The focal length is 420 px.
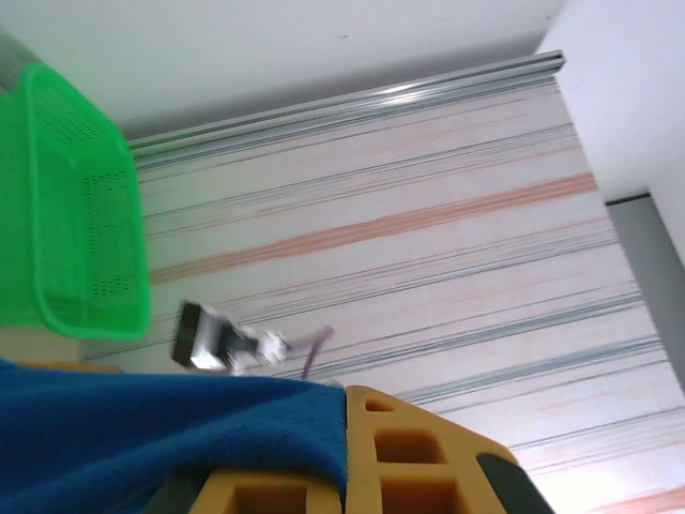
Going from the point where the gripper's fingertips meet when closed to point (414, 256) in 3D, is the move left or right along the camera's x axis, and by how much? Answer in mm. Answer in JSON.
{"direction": "right", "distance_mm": 136}

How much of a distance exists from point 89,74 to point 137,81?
0.074 meters

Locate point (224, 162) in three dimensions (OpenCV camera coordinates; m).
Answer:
(-0.221, -0.178, 0.806)

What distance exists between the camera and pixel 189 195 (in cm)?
79.3

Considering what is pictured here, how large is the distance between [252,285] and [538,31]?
75.9 centimetres

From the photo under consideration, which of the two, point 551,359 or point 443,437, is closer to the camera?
point 443,437

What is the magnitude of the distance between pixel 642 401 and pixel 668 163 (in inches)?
59.14

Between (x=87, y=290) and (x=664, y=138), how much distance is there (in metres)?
1.818

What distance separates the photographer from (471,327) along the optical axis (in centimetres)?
71.3

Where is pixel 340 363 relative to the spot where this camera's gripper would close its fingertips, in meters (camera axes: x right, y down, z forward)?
(0.004, 0.150, 0.612)

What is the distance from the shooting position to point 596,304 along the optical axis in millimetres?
714

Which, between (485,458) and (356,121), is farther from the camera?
(356,121)

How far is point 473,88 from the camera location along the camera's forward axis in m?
0.814

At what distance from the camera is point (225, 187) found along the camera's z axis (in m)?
0.794

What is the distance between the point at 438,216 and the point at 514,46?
41.7 cm

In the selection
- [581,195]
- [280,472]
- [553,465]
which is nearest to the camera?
[280,472]

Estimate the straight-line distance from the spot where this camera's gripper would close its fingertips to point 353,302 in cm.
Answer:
64.0

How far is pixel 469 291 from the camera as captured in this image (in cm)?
72.9

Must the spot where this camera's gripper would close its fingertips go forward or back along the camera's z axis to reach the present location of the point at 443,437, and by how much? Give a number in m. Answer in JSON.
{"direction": "back", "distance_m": 0.025}

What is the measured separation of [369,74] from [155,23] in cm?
40.4

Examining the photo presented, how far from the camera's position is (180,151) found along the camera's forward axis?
0.815m

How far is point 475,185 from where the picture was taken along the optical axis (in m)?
0.776

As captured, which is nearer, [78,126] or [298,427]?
[298,427]

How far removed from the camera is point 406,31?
29.80 inches

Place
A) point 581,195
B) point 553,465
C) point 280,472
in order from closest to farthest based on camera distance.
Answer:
1. point 280,472
2. point 553,465
3. point 581,195

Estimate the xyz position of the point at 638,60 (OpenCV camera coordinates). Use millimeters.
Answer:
(730, -471, 1004)

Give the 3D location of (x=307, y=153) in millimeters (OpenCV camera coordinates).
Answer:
(-59, -194, 805)
